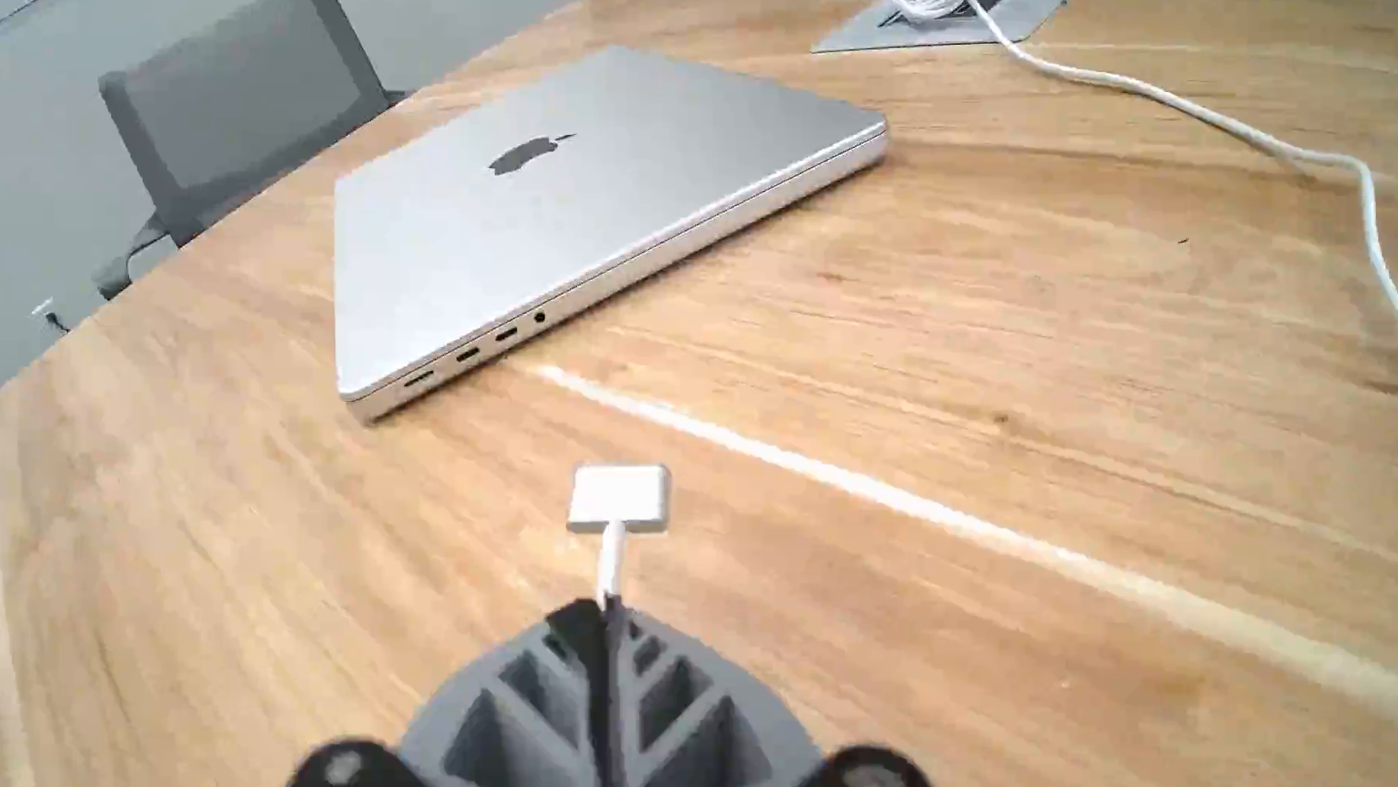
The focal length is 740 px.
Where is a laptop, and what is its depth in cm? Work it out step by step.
Pixel: (611, 167)
Opposite edges: (335, 310), (775, 82)
Span in pixels = √((775 - 335)² + (310 - 82)²) = 496 px
Physical span ≈ 22.0 cm
Depth = focal length · physical span / span in pixels = 740 · 22.0 / 496 = 32.8 cm
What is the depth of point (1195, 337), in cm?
15.8
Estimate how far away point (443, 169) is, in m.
0.414
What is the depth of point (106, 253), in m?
1.998
